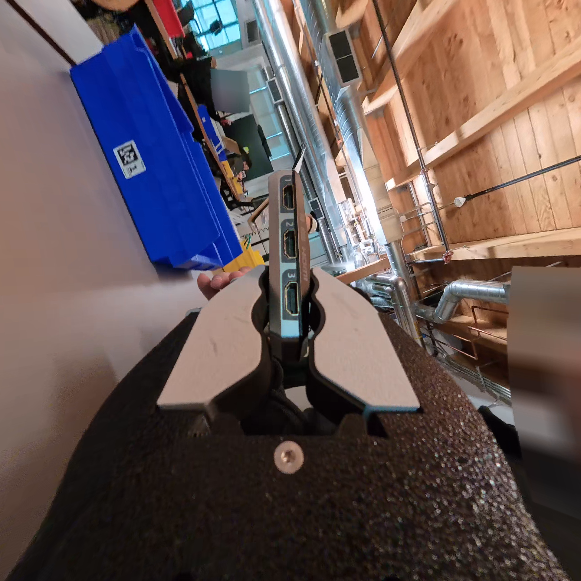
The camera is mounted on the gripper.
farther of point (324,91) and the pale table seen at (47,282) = point (324,91)
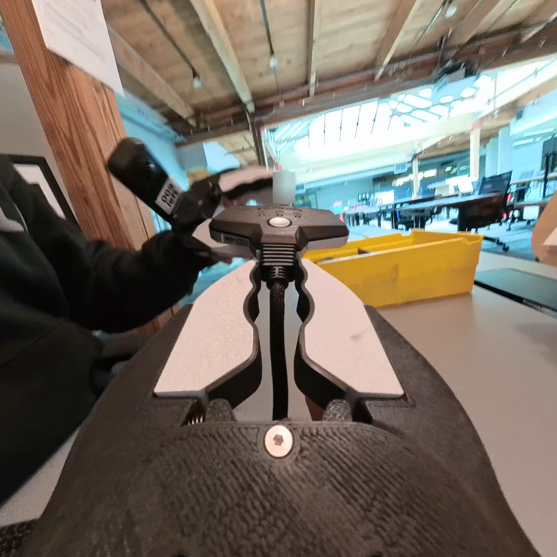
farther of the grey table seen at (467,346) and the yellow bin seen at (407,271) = yellow bin
